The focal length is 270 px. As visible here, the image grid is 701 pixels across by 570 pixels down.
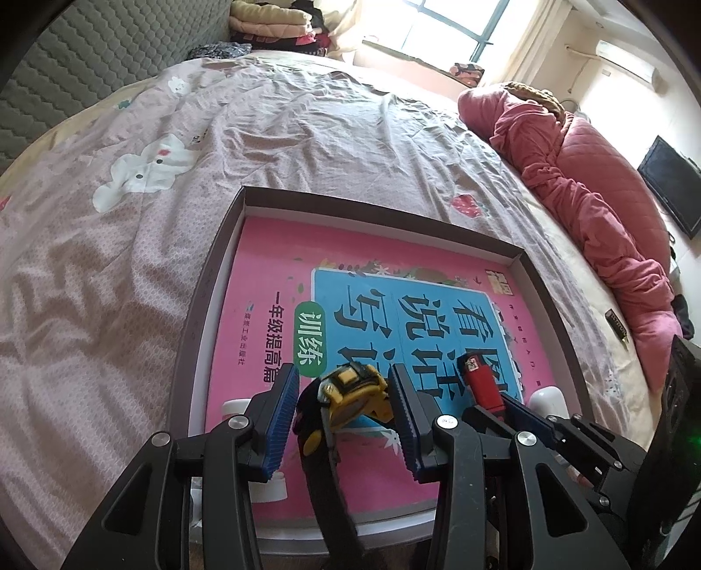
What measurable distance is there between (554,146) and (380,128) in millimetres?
691

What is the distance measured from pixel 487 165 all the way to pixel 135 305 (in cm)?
68.3

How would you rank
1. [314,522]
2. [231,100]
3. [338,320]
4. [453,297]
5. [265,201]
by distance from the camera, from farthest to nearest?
[231,100] → [453,297] → [265,201] → [338,320] → [314,522]

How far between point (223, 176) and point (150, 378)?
0.698ft

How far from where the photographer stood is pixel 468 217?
1.102 feet

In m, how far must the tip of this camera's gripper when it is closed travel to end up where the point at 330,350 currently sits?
0.034

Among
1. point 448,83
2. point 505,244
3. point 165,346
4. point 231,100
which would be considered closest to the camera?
point 165,346

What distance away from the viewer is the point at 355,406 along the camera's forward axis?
114mm

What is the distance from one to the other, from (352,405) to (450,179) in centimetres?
40.5

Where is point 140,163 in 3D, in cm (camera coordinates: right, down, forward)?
(-23.0, -15.3, 20.9)

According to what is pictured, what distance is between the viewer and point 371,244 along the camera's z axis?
9.02 inches

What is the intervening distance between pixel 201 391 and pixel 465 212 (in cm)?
37.2

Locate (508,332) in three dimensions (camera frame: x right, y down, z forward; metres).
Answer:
(0.152, 0.029, 0.219)

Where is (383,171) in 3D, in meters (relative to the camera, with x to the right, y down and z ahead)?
(0.048, -0.168, 0.322)

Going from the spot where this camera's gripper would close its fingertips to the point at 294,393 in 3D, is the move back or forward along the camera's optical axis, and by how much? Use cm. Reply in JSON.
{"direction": "back", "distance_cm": 2.5}

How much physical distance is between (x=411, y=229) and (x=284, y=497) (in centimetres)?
22.6

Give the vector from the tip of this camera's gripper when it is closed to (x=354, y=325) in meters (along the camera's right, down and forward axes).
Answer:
(0.006, -0.018, 0.047)

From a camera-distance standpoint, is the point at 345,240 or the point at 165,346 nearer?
the point at 165,346

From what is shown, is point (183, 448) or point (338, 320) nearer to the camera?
point (183, 448)

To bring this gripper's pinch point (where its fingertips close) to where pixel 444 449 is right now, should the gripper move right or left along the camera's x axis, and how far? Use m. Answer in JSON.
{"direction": "right", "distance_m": 0.029}

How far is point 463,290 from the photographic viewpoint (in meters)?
0.230

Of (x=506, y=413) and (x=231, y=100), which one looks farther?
(x=231, y=100)

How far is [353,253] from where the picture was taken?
0.217m

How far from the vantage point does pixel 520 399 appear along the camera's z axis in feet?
0.584

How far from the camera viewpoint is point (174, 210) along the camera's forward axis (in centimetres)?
18.4

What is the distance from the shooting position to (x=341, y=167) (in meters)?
0.306

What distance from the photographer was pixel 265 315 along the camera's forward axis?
0.536 ft
